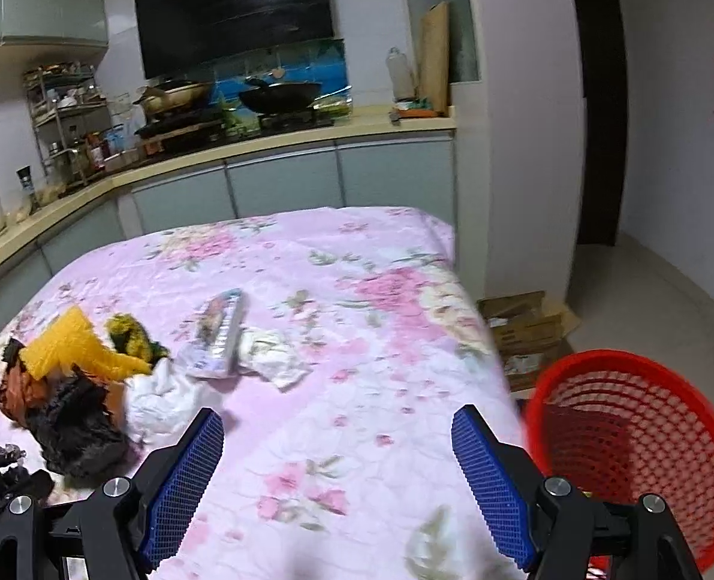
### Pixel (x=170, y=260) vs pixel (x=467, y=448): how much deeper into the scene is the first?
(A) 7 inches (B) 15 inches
B

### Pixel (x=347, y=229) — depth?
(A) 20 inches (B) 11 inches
A

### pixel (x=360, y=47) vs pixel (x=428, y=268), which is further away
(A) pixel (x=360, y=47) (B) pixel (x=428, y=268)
A

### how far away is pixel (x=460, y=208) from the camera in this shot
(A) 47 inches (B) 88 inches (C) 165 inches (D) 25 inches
A

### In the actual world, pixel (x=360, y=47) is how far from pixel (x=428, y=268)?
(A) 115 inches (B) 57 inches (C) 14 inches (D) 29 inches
B

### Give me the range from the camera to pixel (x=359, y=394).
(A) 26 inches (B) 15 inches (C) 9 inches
C

